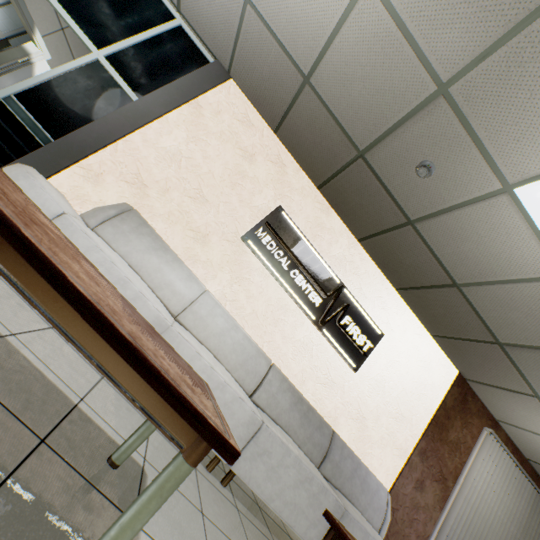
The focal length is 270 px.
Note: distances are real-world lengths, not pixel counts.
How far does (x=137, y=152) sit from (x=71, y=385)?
2697mm

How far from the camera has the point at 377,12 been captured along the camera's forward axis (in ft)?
7.00

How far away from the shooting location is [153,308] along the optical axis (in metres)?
2.24

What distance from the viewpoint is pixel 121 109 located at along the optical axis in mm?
3186

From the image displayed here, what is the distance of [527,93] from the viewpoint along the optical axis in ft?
6.06

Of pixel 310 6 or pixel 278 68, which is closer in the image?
pixel 310 6

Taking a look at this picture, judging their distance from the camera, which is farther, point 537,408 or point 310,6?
point 537,408

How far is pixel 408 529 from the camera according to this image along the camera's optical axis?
3.84 m

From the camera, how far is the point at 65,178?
9.60 feet

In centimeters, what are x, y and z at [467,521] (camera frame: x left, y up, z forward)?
(-297, -378, 405)

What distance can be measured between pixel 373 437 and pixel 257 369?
2.14 metres

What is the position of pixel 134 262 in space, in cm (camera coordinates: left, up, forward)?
(139, 7, 278)

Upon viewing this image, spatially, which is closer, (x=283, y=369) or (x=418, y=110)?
(x=418, y=110)

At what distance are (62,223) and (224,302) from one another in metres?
1.80

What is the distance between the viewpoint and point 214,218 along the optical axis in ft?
11.3

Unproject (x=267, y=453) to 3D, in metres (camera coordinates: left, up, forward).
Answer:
(0.03, -1.63, 2.39)

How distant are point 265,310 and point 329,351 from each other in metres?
1.11

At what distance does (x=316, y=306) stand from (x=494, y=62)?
283 centimetres

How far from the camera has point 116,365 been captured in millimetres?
787

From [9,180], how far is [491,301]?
14.2 feet

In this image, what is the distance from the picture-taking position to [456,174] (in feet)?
8.23

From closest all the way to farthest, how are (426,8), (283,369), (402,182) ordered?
(426,8) → (402,182) → (283,369)

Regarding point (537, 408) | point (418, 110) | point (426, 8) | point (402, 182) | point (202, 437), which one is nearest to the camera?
point (202, 437)
